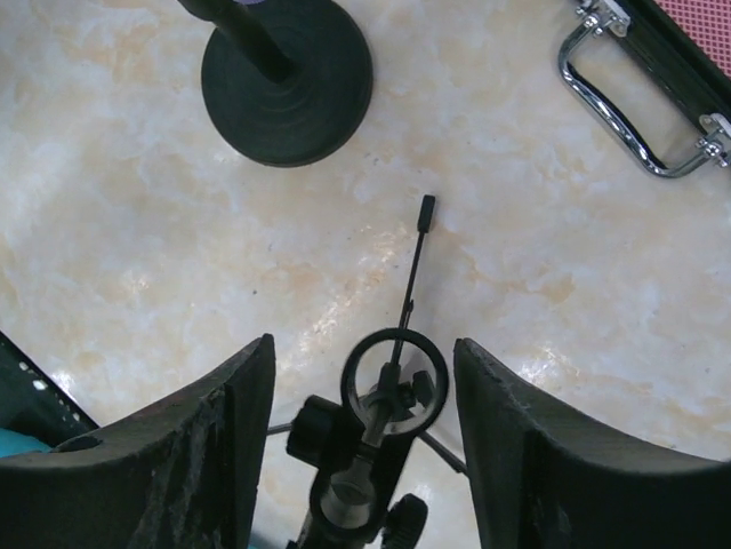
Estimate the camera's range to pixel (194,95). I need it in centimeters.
around 33.1 centimeters
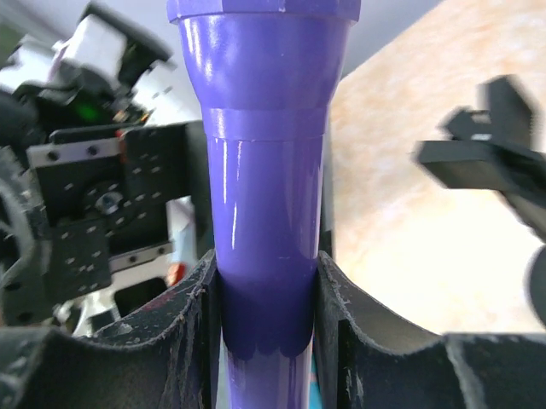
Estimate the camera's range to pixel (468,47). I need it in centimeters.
around 47.2 centimeters
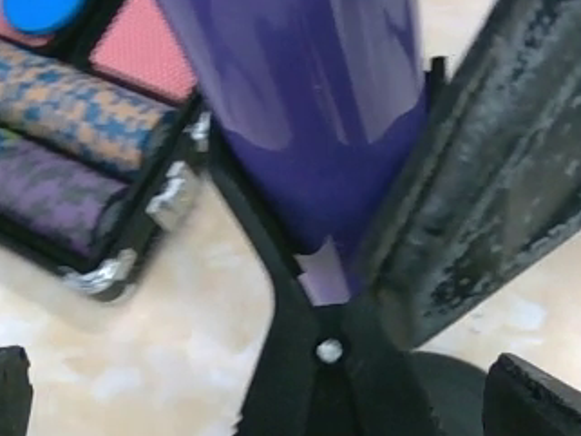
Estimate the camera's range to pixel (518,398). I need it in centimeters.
around 12.9 centimeters
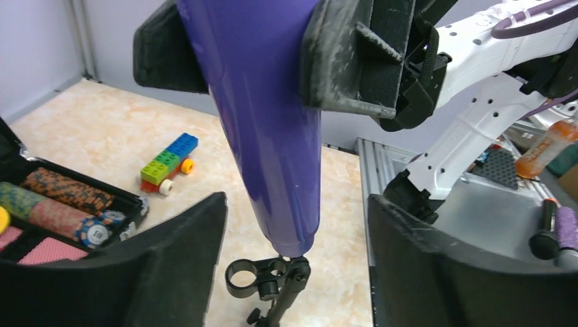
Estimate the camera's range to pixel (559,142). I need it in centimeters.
around 79.3 centimeters
